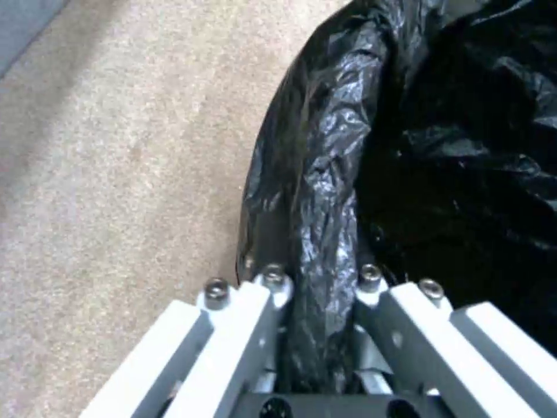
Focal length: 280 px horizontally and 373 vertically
In this image, the depth of the surface at (288, 20) is roughly 46.5 cm.
From where the picture was taken, the surface at (270, 182) is about 13.2 cm away.
In this image, the depth of the surface at (217, 68) is roughly 40.9 cm.
Of the surface at (60, 49) and the surface at (54, 391), the camera is closer to the surface at (54, 391).
From the lens, the surface at (123, 146) is about 34.7 cm away.
A string stretched from the surface at (217, 68) to the surface at (60, 49) would measure 19.6 cm.
The surface at (288, 20) and the surface at (116, 335) sit about 41.3 cm from each other.
The distance from the camera to the surface at (116, 335) is 29.4 cm.
